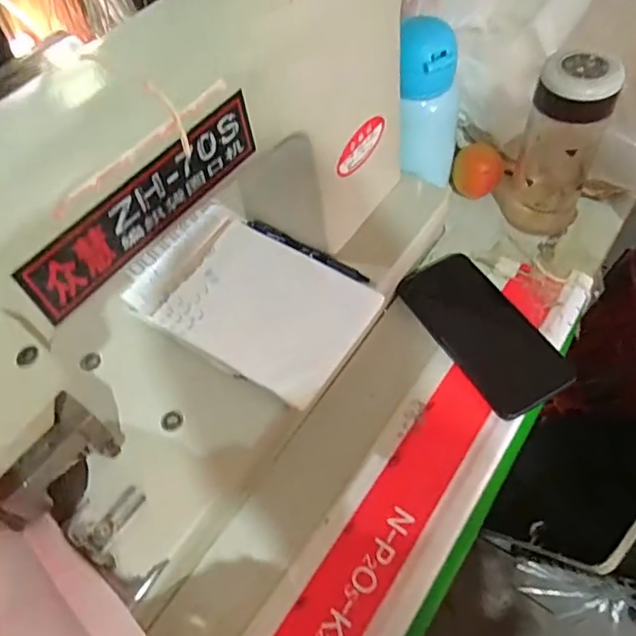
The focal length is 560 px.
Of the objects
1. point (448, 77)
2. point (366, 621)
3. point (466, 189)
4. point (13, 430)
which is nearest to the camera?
point (13, 430)

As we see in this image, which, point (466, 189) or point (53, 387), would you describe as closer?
point (53, 387)

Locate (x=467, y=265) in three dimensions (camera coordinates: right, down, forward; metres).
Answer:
(0.147, -0.051, 0.557)

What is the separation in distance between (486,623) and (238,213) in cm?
82.9

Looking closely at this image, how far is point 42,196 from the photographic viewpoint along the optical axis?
10.48 inches

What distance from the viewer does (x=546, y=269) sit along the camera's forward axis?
1.804ft

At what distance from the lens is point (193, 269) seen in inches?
20.37

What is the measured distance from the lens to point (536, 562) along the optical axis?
39.52 inches

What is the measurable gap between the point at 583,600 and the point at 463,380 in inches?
28.48

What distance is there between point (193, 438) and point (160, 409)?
0.041 meters

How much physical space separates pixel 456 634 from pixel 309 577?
2.180ft

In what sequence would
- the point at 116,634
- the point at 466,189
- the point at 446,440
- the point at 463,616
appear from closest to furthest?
the point at 116,634
the point at 446,440
the point at 466,189
the point at 463,616

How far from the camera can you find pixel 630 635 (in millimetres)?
944

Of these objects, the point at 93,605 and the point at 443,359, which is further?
the point at 443,359

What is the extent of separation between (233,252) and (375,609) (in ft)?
1.042

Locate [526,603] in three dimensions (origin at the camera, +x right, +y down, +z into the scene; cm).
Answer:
(36.1, 49.4, 98.1)

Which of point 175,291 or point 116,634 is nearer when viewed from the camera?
point 116,634

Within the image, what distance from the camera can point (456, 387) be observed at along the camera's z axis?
0.491m

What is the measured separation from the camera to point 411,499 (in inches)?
17.41

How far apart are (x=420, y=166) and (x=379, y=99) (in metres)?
0.127

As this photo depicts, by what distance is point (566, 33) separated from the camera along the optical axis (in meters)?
0.625

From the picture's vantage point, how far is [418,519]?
43.4 centimetres

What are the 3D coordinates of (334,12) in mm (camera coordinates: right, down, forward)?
(11, -206, 379)
